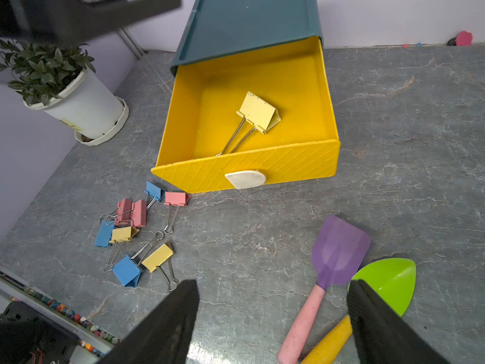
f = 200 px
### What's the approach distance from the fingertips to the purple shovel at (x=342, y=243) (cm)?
18.0 centimeters

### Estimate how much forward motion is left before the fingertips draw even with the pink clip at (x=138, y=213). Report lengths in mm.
280 millimeters

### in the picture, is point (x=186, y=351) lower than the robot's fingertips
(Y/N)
Y

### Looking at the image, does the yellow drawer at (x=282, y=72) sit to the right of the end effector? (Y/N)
Y

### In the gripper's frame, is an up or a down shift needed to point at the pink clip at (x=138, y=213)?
down

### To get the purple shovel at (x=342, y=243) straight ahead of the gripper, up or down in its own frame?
down

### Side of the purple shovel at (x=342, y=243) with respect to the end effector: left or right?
right

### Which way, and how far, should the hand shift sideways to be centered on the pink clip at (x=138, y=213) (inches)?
left by 10.8 inches

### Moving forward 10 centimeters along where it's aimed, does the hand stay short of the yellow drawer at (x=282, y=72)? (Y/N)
Y

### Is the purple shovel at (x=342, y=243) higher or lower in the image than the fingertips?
higher

